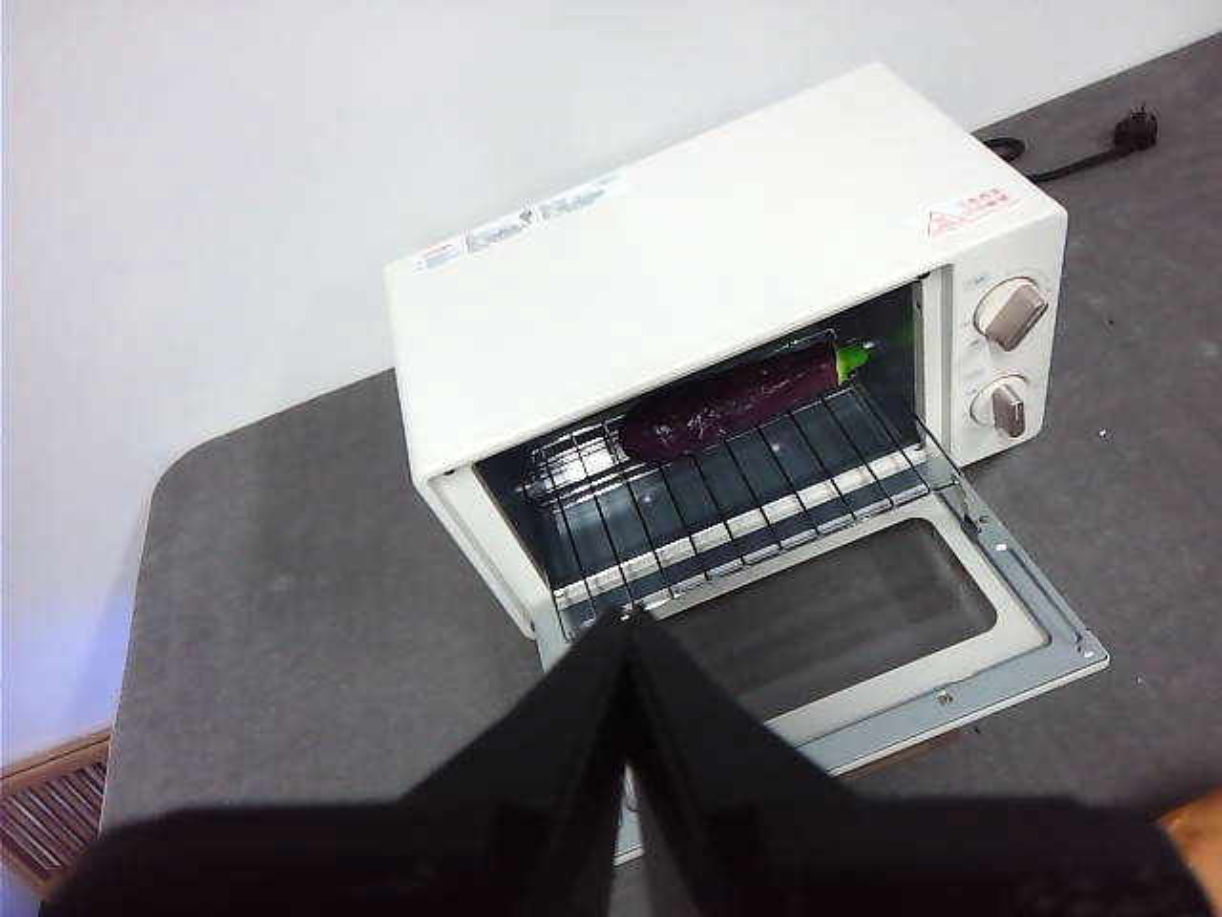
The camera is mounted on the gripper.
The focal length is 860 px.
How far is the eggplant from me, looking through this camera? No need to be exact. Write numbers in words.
fifty-four centimetres

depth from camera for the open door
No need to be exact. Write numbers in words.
fifty-four centimetres

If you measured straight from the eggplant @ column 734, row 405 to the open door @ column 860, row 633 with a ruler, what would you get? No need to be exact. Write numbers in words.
sixteen centimetres

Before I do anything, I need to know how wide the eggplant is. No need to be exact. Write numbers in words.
four centimetres

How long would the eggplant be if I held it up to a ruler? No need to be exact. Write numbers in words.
seventeen centimetres

